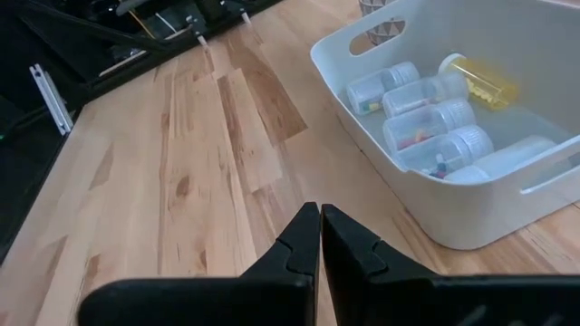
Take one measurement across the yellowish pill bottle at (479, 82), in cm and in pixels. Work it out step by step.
True size ≈ 6.6 cm
Opposite edges: (443, 60), (512, 102)
Size in pixels = √((512 − 443)² + (102 − 60)²) = 81 px
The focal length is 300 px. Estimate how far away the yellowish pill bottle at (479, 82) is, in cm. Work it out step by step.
Distance from the camera = focal length × true size ÷ size in pixels = 300 × 6.6 ÷ 81 = 24.4 cm
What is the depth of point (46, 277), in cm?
30.2
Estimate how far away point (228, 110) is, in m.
0.403
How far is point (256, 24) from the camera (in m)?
0.595
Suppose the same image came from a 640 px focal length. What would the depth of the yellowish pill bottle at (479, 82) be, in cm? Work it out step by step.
Distance from the camera = focal length × true size ÷ size in pixels = 640 × 6.6 ÷ 81 = 52.1 cm
